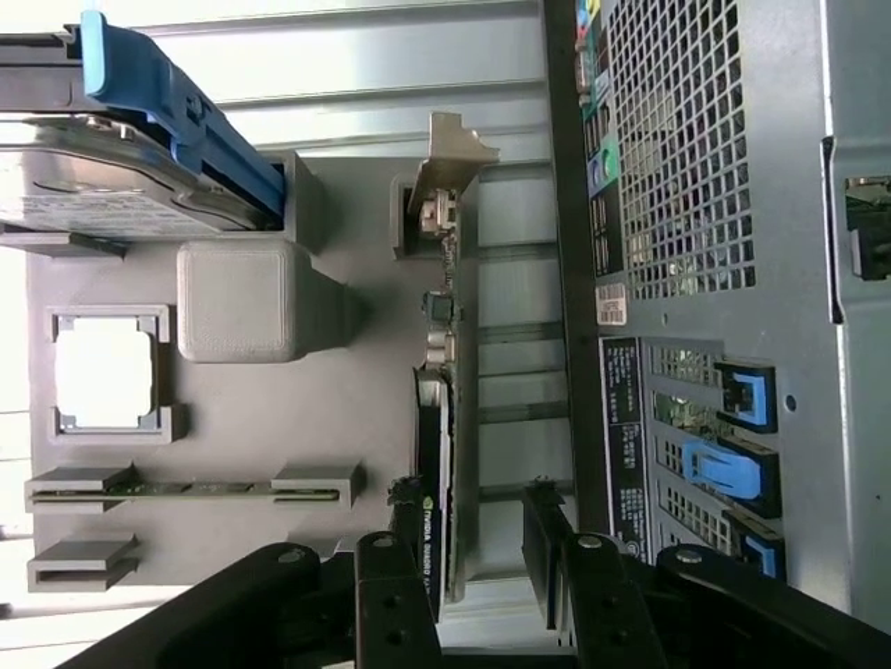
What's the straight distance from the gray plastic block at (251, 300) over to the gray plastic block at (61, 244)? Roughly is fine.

roughly 6in

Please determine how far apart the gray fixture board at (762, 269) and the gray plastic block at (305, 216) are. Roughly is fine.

roughly 7in

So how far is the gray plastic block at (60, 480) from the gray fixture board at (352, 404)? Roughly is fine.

roughly 5in

